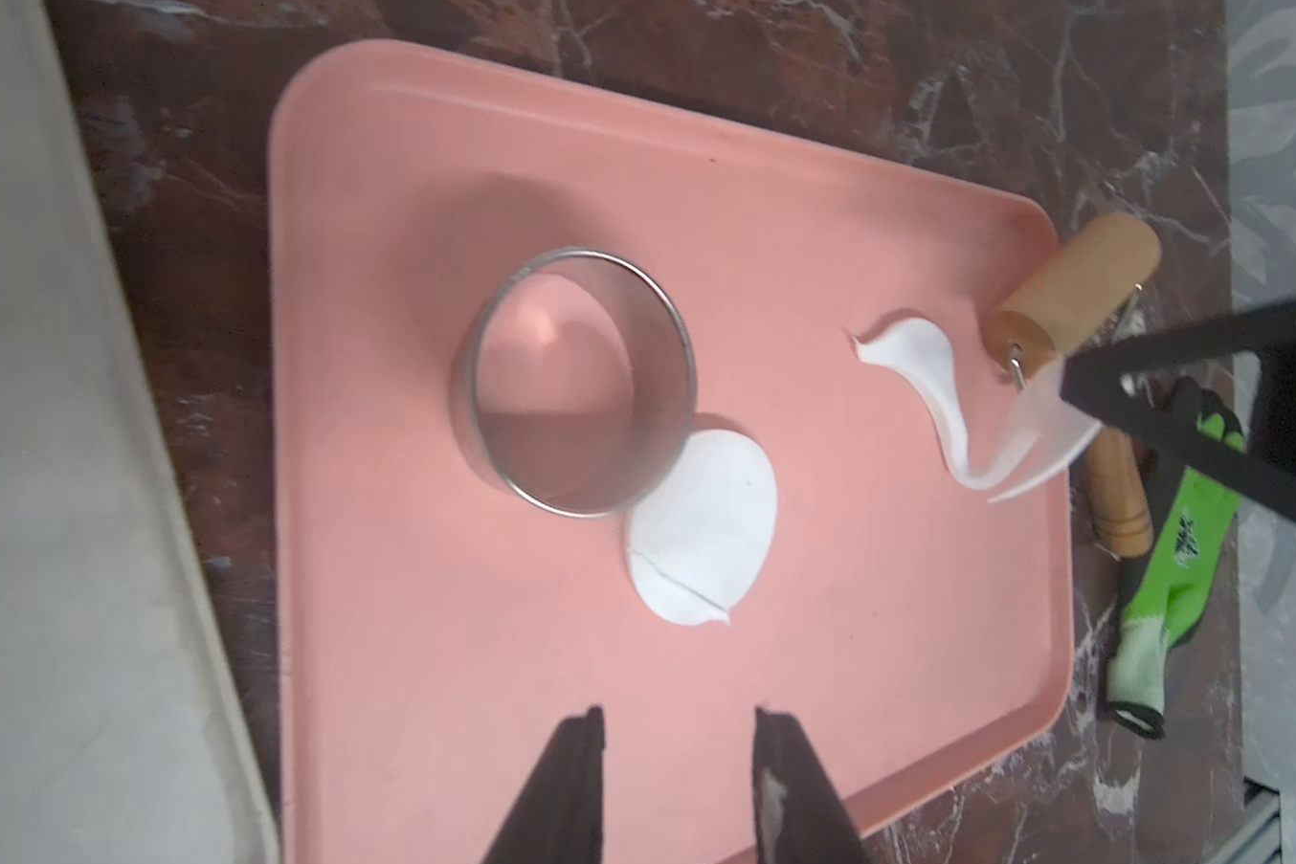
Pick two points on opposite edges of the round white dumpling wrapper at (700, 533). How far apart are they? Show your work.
True size ≈ 6.8 cm
Edges: (650, 608), (759, 447)
Apparent size = sqrt((759 - 650)^2 + (608 - 447)^2) = 194 px
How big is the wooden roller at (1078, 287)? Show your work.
True size ≈ 10.1 cm
Edges: (1001, 363), (1145, 223)
Apparent size = sqrt((1145 - 1001)^2 + (363 - 223)^2) = 201 px
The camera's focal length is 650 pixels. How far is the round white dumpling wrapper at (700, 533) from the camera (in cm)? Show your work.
Depth = focal length * true size / apparent size = 650 * 6.8 / 194 = 22.8 cm
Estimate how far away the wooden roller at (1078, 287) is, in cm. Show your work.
Depth = focal length * true size / apparent size = 650 * 10.1 / 201 = 32.7 cm
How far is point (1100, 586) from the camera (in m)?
0.412
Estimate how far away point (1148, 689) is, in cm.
39.6
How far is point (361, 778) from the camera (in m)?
0.178
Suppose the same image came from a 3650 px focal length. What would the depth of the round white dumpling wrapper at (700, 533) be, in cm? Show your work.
Depth = focal length * true size / apparent size = 3650 * 6.8 / 194 = 127.9 cm
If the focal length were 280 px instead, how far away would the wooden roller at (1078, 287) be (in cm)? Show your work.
Depth = focal length * true size / apparent size = 280 * 10.1 / 201 = 14.1 cm
